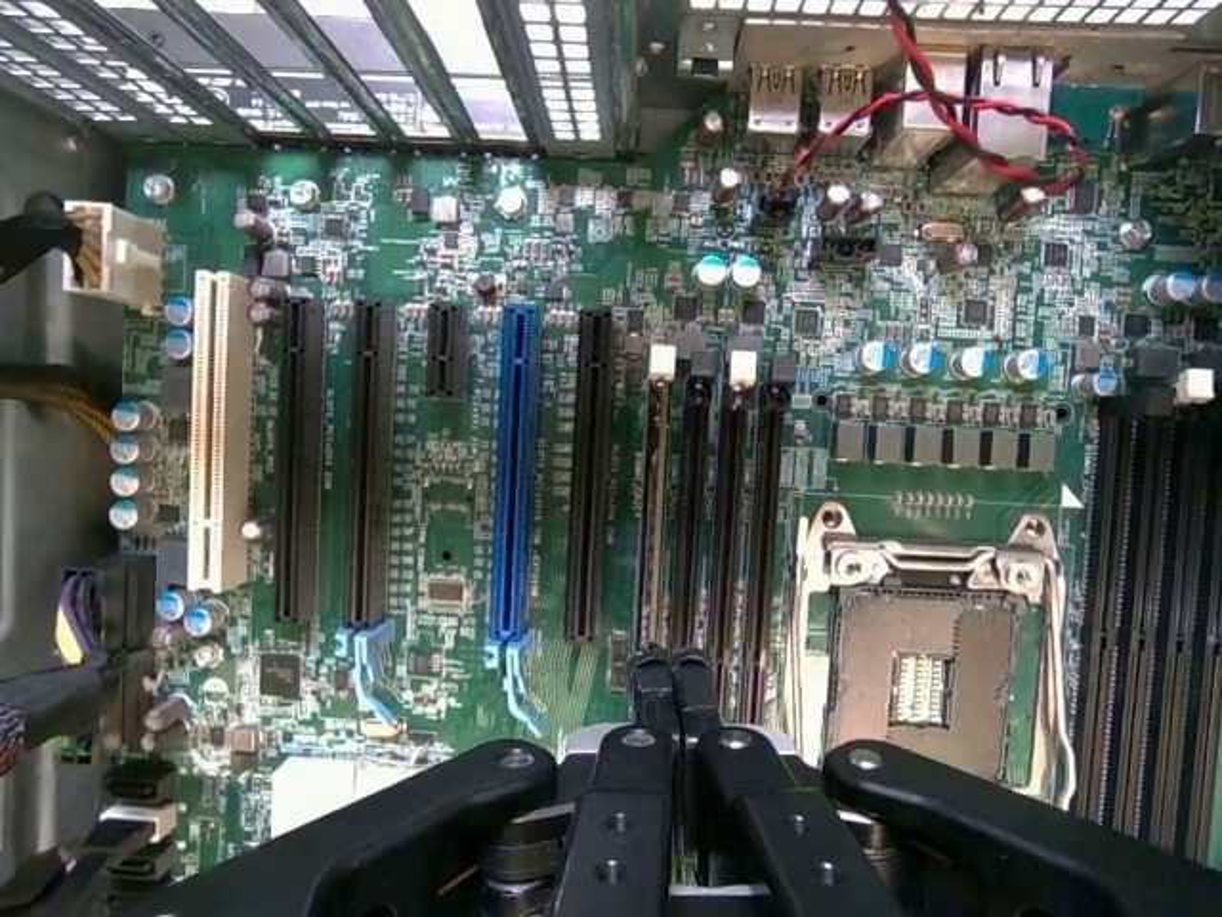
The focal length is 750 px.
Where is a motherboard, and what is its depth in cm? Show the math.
Position in the image: (485, 428)
Edge pixels: (112, 512), (1099, 437)
Apparent span = sqrt((1099 - 112)^2 + (512 - 437)^2) = 990 px
Actual span: about 27.3 cm
Depth = focal length * actual span / apparent span = 750 * 27.3 / 990 = 20.7 cm
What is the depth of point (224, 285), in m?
0.196
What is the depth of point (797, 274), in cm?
20.6
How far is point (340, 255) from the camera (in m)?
0.210
